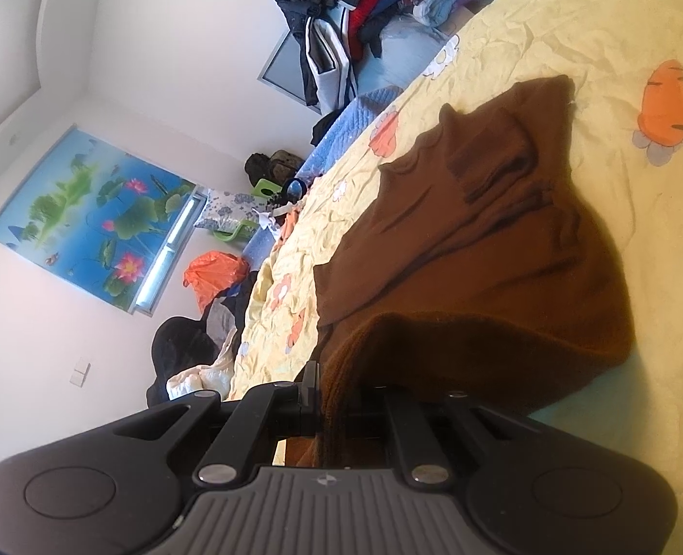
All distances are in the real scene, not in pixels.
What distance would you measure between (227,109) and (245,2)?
93.8 cm

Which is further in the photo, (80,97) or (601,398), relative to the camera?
(80,97)

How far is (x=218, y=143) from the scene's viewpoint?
2.873 m

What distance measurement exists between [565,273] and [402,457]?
0.192 metres

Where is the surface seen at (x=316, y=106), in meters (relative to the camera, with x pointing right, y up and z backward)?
(-0.168, 1.223, -2.389)

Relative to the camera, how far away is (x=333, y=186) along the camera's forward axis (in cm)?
79.2

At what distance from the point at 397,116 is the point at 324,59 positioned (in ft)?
4.313

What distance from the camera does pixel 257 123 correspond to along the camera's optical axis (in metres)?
2.695

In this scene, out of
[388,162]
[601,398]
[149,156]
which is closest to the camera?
[601,398]

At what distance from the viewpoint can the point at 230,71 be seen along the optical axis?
2.314 metres

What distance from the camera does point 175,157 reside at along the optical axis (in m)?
2.683

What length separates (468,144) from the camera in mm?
332

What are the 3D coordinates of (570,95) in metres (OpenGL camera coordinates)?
(0.202, 0.159, -0.241)

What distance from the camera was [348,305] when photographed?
44.3 centimetres

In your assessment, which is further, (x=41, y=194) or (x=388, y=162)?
(x=41, y=194)

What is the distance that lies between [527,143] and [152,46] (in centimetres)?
299.6

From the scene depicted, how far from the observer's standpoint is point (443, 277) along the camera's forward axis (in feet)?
1.027

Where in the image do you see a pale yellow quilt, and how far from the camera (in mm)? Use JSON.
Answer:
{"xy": [621, 212], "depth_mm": 173}
